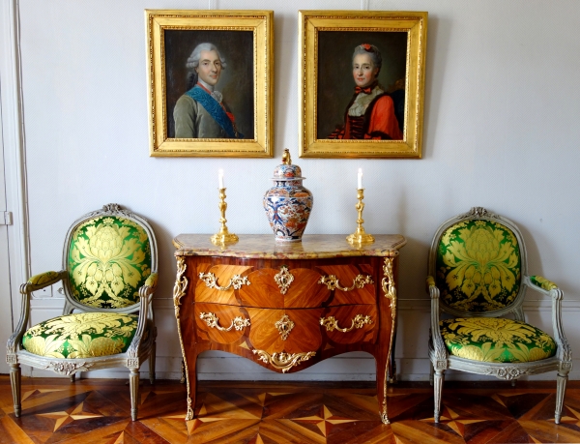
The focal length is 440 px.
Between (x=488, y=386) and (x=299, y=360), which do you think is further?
(x=488, y=386)

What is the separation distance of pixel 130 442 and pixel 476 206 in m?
2.19

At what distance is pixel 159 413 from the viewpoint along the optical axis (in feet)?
7.55

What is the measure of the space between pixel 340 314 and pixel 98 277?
4.46ft

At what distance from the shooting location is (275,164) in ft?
8.40

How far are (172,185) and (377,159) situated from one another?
1196 millimetres

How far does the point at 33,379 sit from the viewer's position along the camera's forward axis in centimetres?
264

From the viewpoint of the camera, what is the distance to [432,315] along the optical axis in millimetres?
2244

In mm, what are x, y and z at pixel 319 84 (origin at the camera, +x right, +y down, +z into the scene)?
(164, -766, 2479)

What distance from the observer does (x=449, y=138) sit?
8.32 ft

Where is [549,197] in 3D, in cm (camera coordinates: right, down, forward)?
(150, -14, 258)

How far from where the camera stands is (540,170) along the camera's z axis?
2557 millimetres

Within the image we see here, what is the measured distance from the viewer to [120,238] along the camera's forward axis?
2.49 metres

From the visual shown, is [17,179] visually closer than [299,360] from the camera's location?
No

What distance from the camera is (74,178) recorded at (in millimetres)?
2592

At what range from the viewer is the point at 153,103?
2482mm

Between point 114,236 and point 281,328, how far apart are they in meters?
1.11

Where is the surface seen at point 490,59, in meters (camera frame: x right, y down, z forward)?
(1.12, -0.91, 2.48)

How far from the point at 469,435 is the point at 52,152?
2.68 meters

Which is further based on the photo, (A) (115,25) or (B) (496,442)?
(A) (115,25)

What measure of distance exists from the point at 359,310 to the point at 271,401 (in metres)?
0.76
